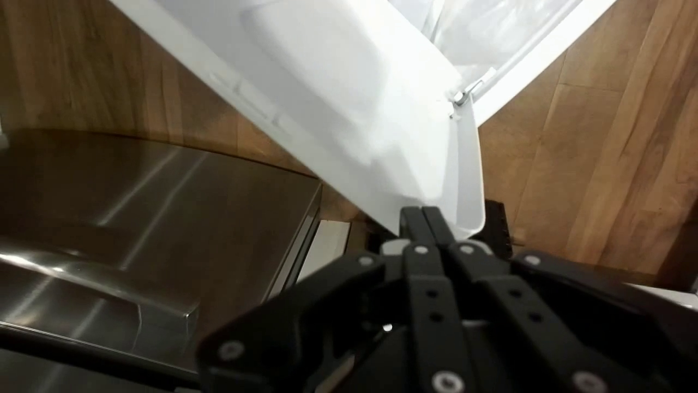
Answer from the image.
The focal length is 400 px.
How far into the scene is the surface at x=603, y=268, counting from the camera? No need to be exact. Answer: approximately 112 cm
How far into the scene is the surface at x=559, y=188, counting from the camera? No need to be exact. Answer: approximately 104 cm
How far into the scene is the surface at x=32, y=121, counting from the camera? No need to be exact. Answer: approximately 111 cm
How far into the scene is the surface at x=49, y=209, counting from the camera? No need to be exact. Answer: approximately 81 cm
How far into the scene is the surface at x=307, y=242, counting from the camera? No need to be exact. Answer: approximately 100 cm
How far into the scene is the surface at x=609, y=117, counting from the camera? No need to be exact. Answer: approximately 95 cm
